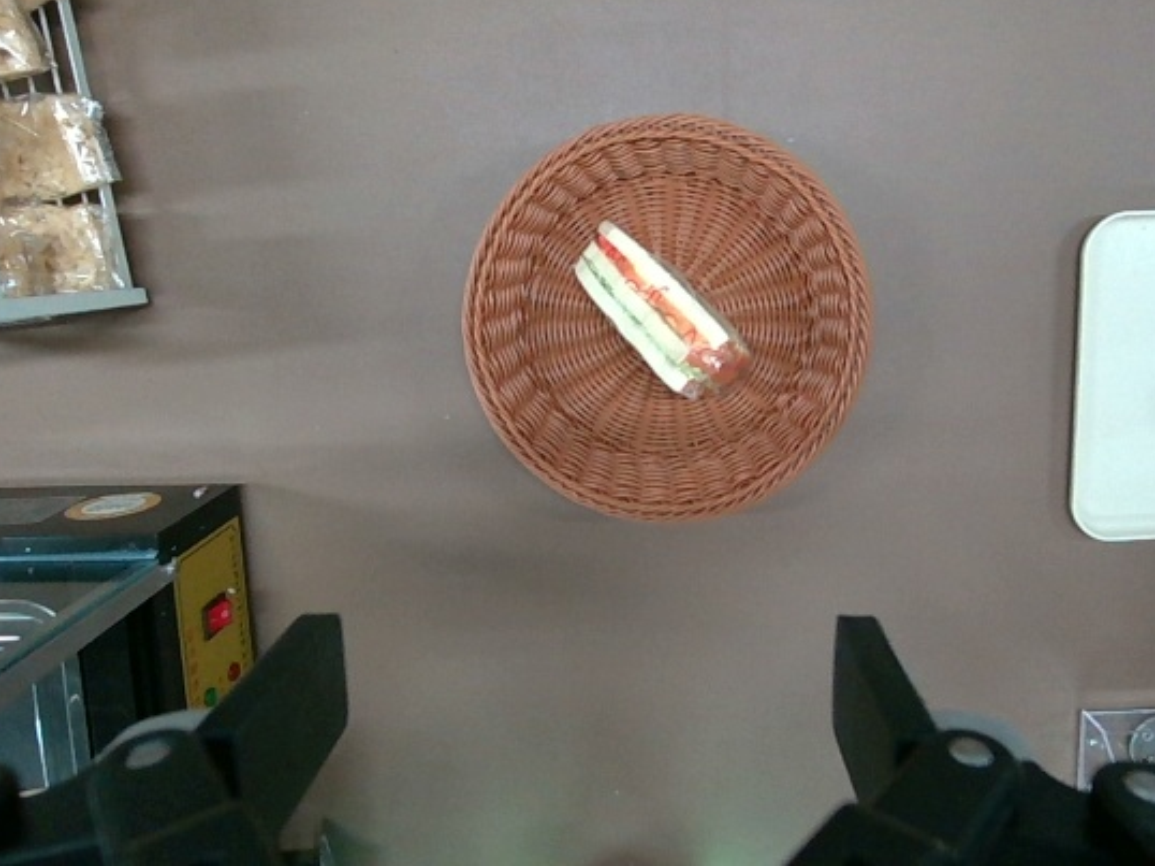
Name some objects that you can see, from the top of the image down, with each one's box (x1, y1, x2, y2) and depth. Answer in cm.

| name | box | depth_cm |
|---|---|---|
| brown wicker basket | [464, 116, 872, 522] | 59.9 |
| wrapped sandwich | [575, 221, 749, 400] | 54.5 |

